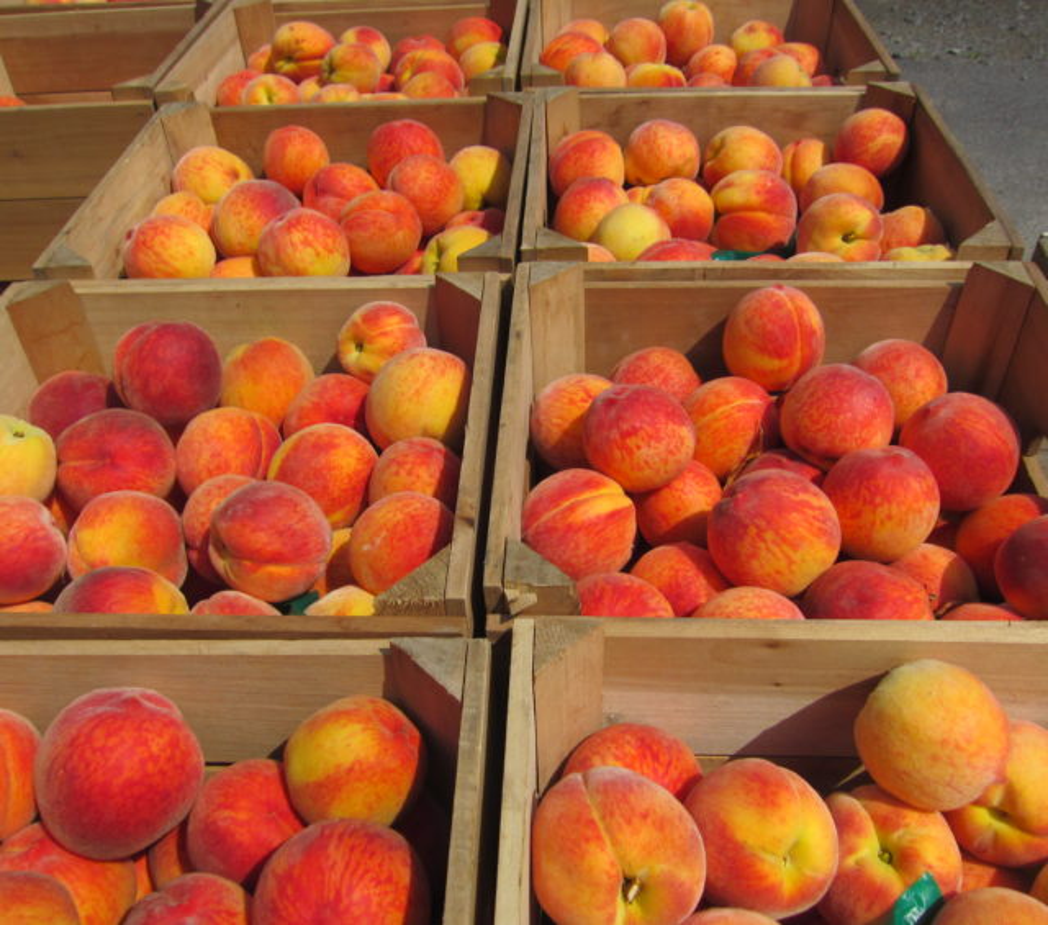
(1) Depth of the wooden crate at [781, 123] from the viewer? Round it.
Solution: about 46 in
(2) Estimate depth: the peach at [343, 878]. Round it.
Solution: about 22 in
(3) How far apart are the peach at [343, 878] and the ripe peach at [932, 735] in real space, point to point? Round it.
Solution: about 11 in
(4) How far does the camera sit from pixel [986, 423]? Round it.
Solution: about 31 in
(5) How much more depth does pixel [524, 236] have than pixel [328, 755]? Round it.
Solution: about 12 in
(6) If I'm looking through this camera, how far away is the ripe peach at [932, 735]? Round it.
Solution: about 23 in
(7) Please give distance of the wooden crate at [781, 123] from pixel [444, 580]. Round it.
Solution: about 28 in
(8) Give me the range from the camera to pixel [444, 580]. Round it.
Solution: about 25 in
